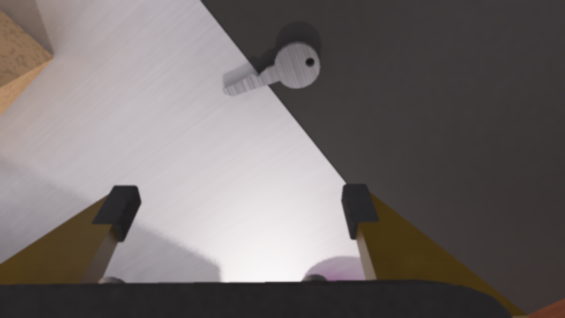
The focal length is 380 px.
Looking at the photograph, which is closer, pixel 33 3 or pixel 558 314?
pixel 33 3

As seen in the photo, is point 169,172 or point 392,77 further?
point 169,172

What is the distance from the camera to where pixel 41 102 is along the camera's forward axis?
0.17 m

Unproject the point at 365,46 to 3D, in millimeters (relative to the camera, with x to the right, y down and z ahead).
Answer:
(35, -47, 158)

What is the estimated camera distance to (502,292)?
23.9 cm

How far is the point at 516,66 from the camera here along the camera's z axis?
162mm

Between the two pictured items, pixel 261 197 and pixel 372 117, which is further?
pixel 261 197

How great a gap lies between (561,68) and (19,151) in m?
0.26

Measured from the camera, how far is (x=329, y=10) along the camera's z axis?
15.1cm

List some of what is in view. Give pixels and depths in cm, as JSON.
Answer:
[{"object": "key", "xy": [282, 71], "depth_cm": 16.0}]

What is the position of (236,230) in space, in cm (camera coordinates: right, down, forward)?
(-2.6, 4.0, 21.3)

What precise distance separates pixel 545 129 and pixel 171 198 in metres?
0.19

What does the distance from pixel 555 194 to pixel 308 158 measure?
13.3cm

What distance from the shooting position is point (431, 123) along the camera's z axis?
6.96 inches

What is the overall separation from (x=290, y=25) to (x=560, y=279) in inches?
8.90

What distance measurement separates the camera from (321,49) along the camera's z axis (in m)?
0.16

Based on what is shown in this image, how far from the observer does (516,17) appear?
0.497 ft

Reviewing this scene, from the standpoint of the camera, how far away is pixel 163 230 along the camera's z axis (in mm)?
213
